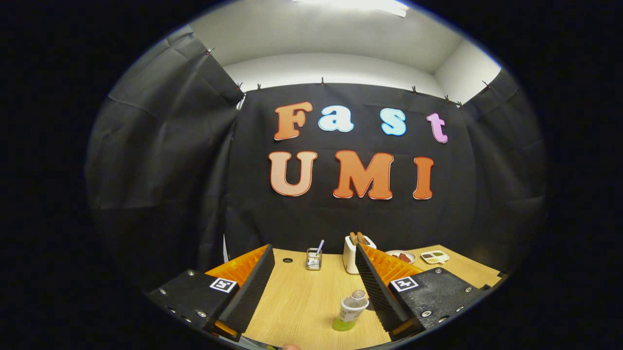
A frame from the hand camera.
**Question:** If I'm looking through this camera, how far away is point <237, 75>?
a: 52.4 inches
b: 35.3 inches
**Answer:** a

**Question:** Does point <231, 243> appear deeper in the image than point <205, 248>?
a: No
b: Yes
**Answer:** b

**Question:** How distant is the small plate at <401, 255> from the white toaster at <351, 253>?
a: 6.3 inches
b: 13.7 inches
c: 30.2 inches
d: 66.4 inches
**Answer:** b

